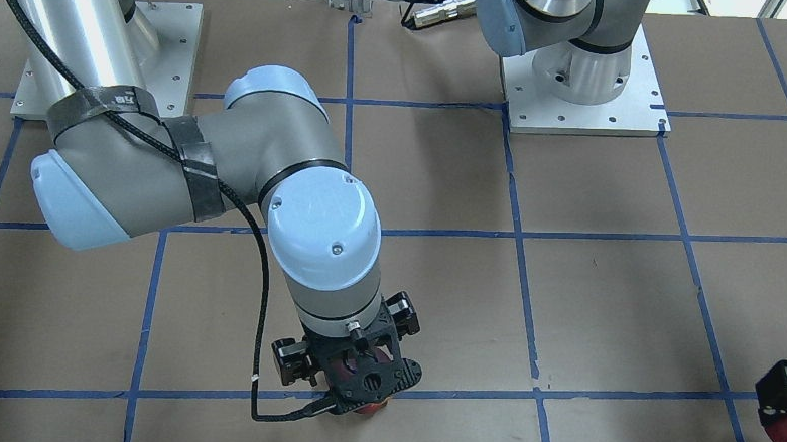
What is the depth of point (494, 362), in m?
0.882
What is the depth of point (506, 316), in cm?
92.1
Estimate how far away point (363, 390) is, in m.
0.591
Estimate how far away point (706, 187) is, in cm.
103.9
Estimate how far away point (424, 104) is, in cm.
109.7
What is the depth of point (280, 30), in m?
1.162
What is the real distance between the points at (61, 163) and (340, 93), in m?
0.655
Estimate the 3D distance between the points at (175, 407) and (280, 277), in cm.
21.3
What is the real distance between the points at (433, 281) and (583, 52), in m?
0.422
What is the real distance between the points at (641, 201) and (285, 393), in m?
0.580
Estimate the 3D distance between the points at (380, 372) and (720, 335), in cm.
54.0
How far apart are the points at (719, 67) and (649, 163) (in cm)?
25.8
